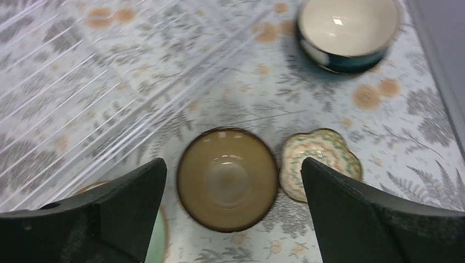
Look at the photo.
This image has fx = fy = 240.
Seen from the camera, the patterned bowl located at x=347, y=29 lies at a depth of 29.0 cm.
From the end effector fingertips to the small scalloped patterned dish located at x=320, y=144 it is 18.8 cm.
The side of the gripper that the patterned bowl located at x=347, y=29 is on is the right.
